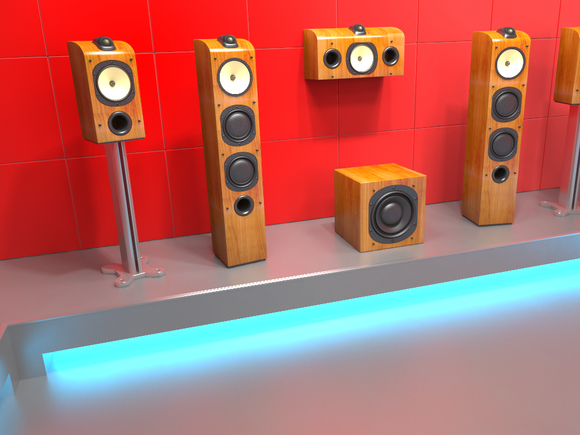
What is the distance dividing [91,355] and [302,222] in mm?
1388

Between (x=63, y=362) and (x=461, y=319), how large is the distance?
1.78 meters

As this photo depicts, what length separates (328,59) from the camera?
2.82 meters

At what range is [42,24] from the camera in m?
2.38

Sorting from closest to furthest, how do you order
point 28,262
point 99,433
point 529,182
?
point 99,433, point 28,262, point 529,182

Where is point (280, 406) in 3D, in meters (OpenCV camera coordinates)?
(-0.04, 0.68, 1.81)

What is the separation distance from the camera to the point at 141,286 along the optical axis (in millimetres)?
2241

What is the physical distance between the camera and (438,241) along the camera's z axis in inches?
104

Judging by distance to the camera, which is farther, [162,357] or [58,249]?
[58,249]

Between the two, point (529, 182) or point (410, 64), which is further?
point (529, 182)

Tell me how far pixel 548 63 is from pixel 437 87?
81cm

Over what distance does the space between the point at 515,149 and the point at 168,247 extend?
1941 millimetres

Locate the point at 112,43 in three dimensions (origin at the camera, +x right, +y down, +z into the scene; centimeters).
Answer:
(-71, -70, 202)

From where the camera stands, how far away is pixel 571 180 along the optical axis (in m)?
2.93

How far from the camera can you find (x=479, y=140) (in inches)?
108

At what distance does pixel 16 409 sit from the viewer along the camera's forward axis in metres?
1.85

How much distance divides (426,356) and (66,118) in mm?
2047

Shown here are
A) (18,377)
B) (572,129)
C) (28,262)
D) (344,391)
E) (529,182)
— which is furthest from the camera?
(529,182)

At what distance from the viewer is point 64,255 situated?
2.66 meters

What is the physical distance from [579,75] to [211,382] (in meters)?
2.46

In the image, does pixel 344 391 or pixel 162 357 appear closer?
pixel 344 391

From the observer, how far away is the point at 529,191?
11.4 feet

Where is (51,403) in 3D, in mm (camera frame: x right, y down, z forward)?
(-889, 694, 1875)
